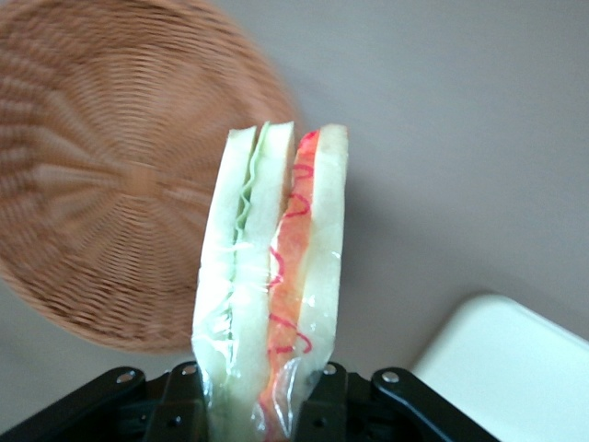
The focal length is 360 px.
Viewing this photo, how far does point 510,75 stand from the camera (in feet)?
0.896

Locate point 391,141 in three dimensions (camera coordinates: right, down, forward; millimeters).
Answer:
(78, -70, 295)

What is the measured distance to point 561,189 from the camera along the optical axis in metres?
0.289

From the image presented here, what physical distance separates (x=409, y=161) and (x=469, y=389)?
0.743 feet

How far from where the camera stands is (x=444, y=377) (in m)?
0.339

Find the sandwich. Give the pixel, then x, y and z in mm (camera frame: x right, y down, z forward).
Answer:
(272,276), at (-7, 16, 110)

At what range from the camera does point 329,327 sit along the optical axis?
0.107 m

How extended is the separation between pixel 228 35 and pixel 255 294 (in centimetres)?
19.9

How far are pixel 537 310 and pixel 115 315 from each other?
1.251 ft

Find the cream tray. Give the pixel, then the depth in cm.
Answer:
(514, 369), 32.9 cm

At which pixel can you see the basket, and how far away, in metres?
(121, 176), 0.321 metres

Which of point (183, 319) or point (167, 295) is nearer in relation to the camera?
point (183, 319)

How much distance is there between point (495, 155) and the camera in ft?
0.946

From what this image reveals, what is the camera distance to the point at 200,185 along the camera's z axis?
0.315 metres

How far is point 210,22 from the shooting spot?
0.237 metres

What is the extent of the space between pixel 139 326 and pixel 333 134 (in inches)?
10.85

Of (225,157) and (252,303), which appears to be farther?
(225,157)

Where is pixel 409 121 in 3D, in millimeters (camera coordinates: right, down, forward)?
(92, -85, 289)

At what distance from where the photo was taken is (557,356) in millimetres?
322

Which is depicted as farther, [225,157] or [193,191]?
[193,191]
